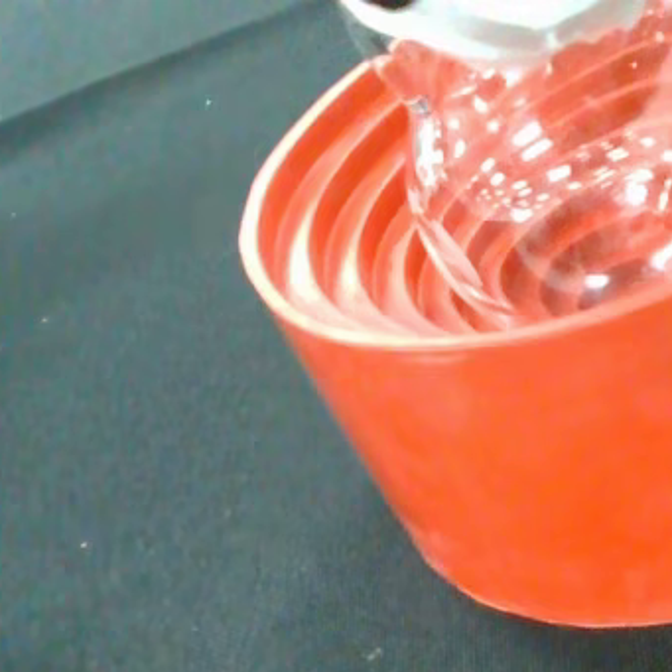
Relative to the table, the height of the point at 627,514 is 2.1 cm.
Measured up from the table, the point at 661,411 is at 3.5 cm.
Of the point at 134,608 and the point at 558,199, the point at 558,199 is higher.
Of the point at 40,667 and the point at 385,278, the point at 385,278 is higher.
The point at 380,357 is 4.7 cm above the table.
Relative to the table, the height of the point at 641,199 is 3.7 cm.
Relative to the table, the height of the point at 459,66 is 5.7 cm.
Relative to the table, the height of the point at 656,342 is 4.4 cm.
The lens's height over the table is 12.0 cm.
